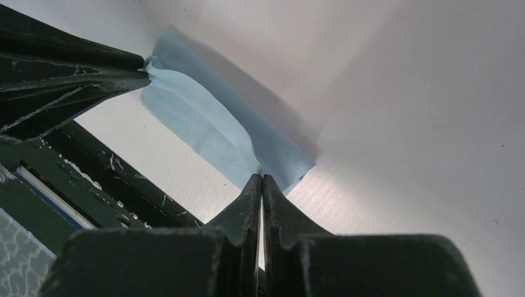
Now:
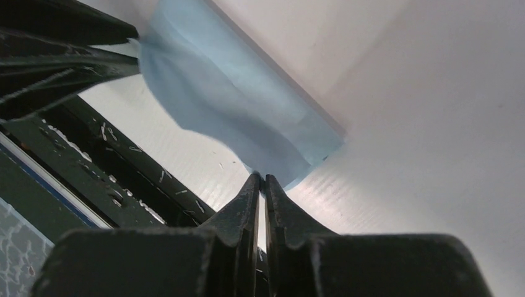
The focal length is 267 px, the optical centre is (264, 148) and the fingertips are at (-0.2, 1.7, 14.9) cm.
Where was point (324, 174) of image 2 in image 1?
[302, 192]
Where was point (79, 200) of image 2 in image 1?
[91, 225]
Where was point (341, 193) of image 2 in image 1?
[318, 209]
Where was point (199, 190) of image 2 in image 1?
[196, 211]
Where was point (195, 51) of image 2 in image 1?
[192, 80]
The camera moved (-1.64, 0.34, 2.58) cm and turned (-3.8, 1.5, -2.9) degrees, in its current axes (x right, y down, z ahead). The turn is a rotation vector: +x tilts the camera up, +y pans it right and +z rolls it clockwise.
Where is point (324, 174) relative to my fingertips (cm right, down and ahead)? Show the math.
In image 1: (302, 192)
Lens distortion: small
Without the rotation = (302, 192) rotated by (3.8, -1.5, 2.9) degrees = (293, 176)
Shift in x = 293 - 324 = -31 px
Pixels from centre = 293 - 264 = 29 px
Depth = (focal length × move right - pixels from centre × move ahead) / shift = (267 × (-1.64) - 29 × 2.58) / (-31) = (-437.88 - 74.82) / (-31) = -512.7 / (-31) = 16.5 cm
Right of the camera = (x - centre x) × depth / focal length = (324 - 264) × 16.5 / 267 = 3.7 cm
Down from the camera = (y - centre y) × depth / focal length = (174 - 148) × 16.5 / 267 = 1.6 cm
From the fingertips = (right, down, depth) - fingertips = (3.7, 1.6, 16.5) - (-0.2, 1.7, 14.9) = (3.9, -0.1, 1.6) cm
Would closing now pinch that exact spot? maybe
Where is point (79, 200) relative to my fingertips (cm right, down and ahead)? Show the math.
In image 1: (91, 225)
Lens distortion: small
Without the rotation = (91, 225) rotated by (3.8, -1.5, 2.9) degrees = (80, 198)
Shift in y = 198 - 200 = -2 px, too small to triangulate
Depth by eye ≈ 23.7 cm
Right of the camera ≈ -16.7 cm
Down from the camera ≈ 4.7 cm
From the fingertips = (right, down, depth) - fingertips = (-16.7, 4.7, 23.7) - (-0.2, 1.7, 14.9) = (-16.5, 3.0, 8.8) cm
Would closing now pinch that exact spot? no
